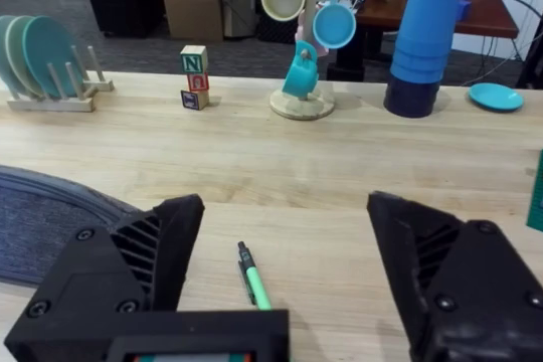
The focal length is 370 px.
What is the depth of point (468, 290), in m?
0.111
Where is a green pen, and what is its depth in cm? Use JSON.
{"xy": [251, 279], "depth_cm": 32.2}
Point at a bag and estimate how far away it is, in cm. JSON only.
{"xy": [26, 223], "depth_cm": 29.9}
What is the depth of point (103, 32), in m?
3.304
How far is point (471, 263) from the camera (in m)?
0.121
